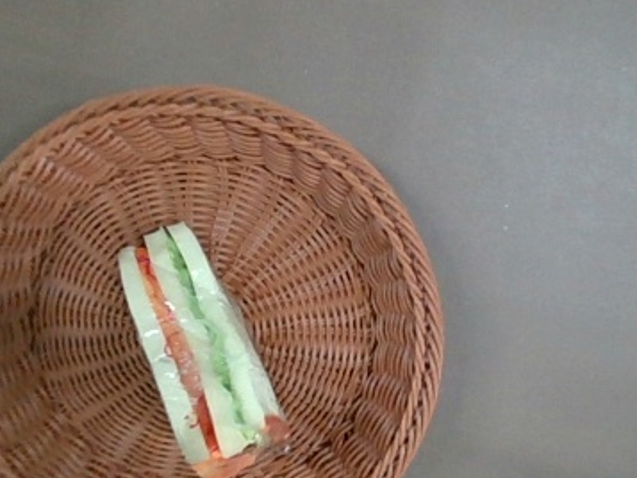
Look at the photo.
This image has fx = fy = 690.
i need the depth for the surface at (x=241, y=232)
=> 43.0 centimeters.
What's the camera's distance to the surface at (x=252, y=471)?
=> 44.9 centimeters.
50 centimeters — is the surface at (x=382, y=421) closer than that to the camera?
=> Yes.
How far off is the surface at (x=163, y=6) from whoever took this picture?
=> 43.3 centimeters.
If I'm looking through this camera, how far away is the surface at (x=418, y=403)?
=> 40.0 centimeters.
